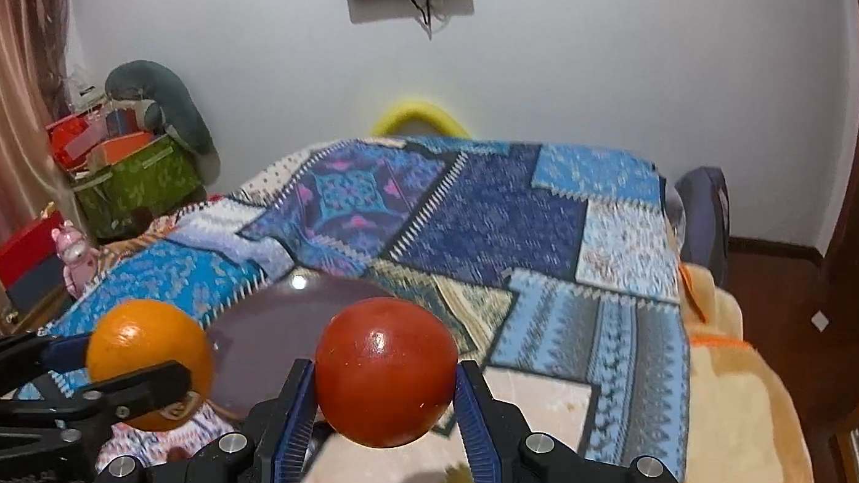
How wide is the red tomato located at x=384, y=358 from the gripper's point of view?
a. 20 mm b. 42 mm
b
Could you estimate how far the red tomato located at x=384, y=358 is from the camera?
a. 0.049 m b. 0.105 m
b
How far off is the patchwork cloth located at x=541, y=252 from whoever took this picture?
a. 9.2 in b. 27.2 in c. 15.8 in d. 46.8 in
c
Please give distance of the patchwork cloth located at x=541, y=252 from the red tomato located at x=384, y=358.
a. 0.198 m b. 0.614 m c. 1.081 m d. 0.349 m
d
